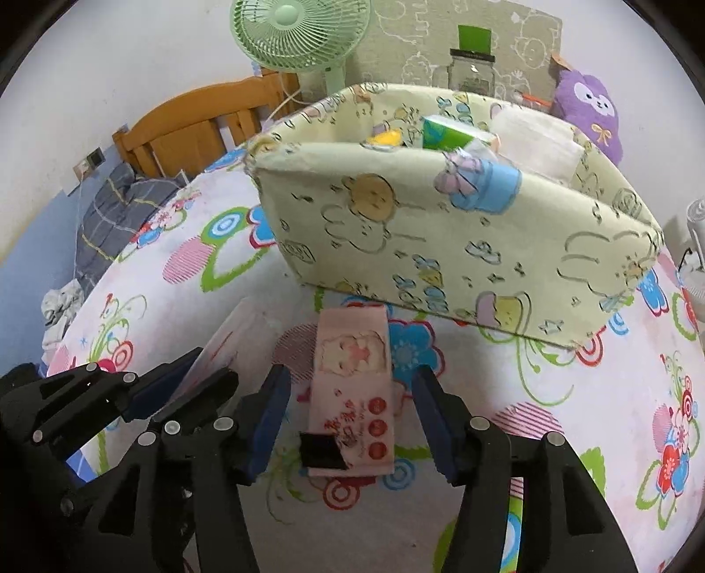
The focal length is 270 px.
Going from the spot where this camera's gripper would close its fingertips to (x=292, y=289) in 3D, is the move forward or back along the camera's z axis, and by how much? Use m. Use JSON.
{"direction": "forward", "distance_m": 0.051}

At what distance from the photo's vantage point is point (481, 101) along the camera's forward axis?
0.150 m

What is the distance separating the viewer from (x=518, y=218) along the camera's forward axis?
0.079 m

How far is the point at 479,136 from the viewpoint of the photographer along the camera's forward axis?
0.452 ft

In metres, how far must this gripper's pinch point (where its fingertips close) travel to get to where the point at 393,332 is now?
0.038

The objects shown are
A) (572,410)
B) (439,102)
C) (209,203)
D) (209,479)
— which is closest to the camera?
(209,479)

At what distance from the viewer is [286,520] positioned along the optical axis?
97 millimetres

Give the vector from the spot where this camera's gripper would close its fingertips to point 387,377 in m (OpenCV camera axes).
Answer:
(0.017, 0.001, 0.003)

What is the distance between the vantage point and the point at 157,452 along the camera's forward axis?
5.6cm

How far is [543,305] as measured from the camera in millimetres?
107

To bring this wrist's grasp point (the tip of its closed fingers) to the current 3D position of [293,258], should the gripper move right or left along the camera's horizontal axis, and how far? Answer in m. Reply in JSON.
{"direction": "left", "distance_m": 0.034}

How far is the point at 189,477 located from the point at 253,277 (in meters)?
0.152

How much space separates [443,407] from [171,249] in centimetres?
27.8

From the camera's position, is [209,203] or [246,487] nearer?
[246,487]

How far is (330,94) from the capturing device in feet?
1.267

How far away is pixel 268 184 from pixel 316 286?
8.6cm

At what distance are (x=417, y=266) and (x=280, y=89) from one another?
606mm

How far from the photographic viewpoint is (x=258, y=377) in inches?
5.68

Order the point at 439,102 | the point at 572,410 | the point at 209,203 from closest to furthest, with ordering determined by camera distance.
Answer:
the point at 572,410 < the point at 439,102 < the point at 209,203

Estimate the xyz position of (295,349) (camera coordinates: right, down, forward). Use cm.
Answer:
(-3.1, 2.8, 15.3)

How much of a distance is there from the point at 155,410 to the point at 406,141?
25.8 cm

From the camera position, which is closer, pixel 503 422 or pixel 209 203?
pixel 503 422

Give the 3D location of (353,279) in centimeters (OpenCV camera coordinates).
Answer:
(0.1, -1.2, 14.7)

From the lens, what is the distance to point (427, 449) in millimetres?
113

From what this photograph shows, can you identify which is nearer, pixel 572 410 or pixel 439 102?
pixel 572 410

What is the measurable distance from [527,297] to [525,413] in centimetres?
6.3

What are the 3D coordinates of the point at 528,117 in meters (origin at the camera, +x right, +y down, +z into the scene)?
(0.123, -0.127, 0.124)
